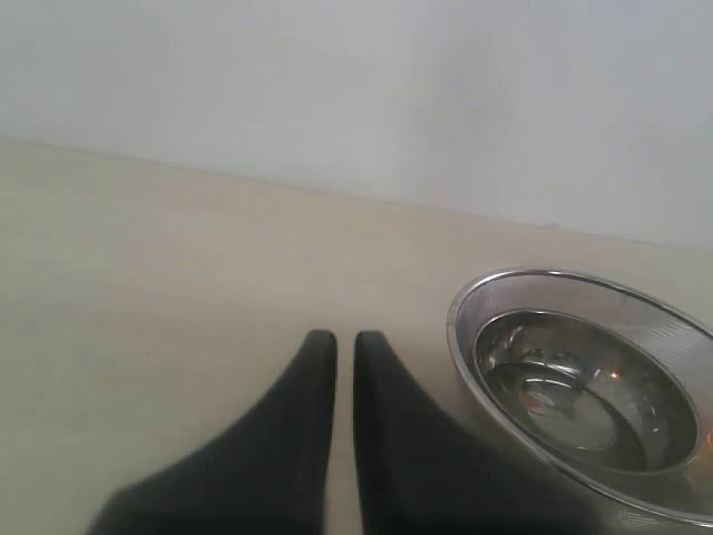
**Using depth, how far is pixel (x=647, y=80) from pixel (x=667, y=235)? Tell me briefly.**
Around 22.6 cm.

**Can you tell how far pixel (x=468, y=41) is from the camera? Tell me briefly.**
About 59.6 cm from the camera.

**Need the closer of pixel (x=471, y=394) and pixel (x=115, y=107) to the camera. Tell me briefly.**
Pixel (x=471, y=394) sits closer.

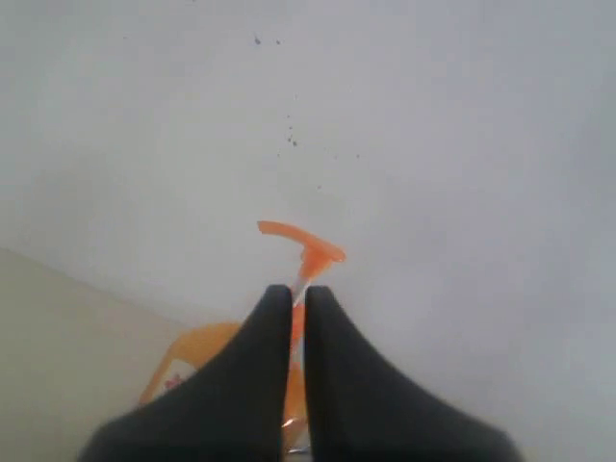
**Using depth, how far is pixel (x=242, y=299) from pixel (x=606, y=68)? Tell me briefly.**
Around 58.8 cm.

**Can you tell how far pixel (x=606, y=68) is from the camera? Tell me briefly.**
About 63.0 cm from the camera.

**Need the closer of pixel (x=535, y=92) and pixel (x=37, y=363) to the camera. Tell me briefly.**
Pixel (x=37, y=363) sits closer.

